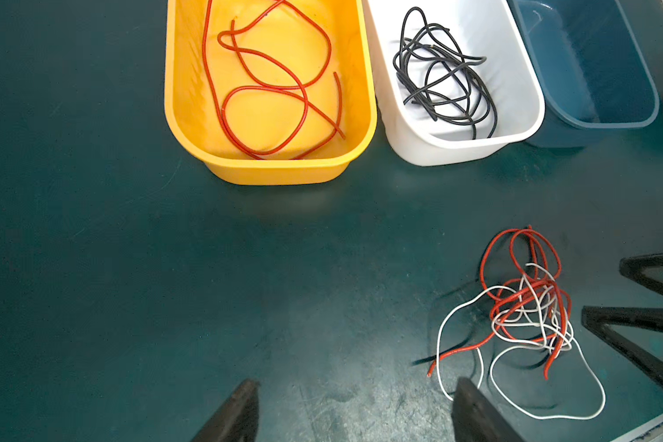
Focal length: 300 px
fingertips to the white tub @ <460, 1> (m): 0.446
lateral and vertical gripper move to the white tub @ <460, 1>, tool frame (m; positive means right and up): 0.141, 0.161
